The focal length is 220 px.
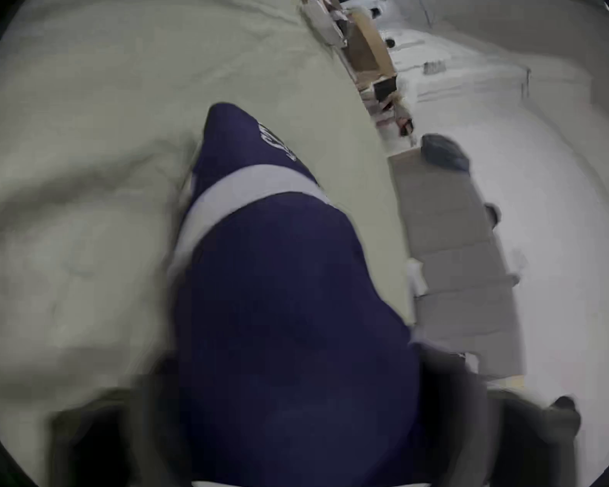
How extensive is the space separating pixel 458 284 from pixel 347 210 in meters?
0.592

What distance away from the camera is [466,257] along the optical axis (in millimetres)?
626

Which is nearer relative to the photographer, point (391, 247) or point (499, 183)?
point (391, 247)

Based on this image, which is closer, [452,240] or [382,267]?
[382,267]

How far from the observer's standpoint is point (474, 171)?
2105 millimetres

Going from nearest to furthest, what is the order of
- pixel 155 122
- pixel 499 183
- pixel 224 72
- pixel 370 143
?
1. pixel 155 122
2. pixel 224 72
3. pixel 370 143
4. pixel 499 183

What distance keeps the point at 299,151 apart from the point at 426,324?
26.81 inches

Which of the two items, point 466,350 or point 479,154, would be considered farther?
point 479,154

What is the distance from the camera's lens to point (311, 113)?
0.254m

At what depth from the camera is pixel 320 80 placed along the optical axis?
328 mm

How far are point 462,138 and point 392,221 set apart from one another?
314.2cm

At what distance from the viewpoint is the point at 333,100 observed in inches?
14.36

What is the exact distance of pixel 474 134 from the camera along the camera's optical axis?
2.324m

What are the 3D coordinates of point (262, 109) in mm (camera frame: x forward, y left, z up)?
(164, 37, 115)

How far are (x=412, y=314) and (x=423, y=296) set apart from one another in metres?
0.083

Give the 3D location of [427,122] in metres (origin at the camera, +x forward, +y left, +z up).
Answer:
(2.967, -2.054, 2.092)

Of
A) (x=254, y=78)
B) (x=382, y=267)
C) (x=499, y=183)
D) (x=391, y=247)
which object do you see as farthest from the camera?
(x=499, y=183)

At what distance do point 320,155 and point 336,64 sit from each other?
56.8 cm

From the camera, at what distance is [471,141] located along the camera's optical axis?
2.309 m

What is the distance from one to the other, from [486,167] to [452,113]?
58.84 inches

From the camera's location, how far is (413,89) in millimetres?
2734

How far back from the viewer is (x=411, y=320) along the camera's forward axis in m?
0.585

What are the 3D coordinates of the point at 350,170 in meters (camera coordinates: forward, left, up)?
(0.339, -0.074, 0.119)
